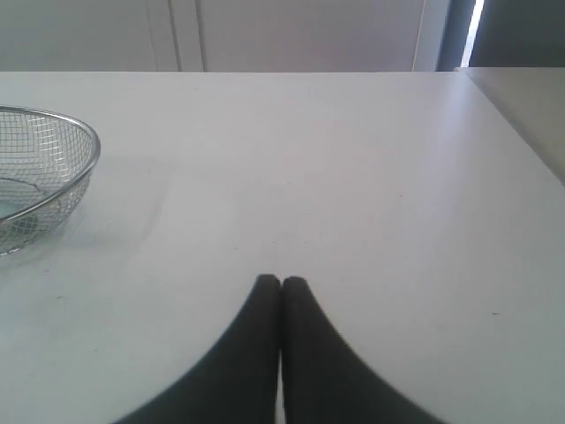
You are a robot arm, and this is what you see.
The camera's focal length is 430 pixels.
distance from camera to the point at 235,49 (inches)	41.5
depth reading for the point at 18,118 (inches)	17.9
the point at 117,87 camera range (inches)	26.4
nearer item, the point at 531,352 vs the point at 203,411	point at 203,411
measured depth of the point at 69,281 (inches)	13.5
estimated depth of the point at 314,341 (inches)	3.2
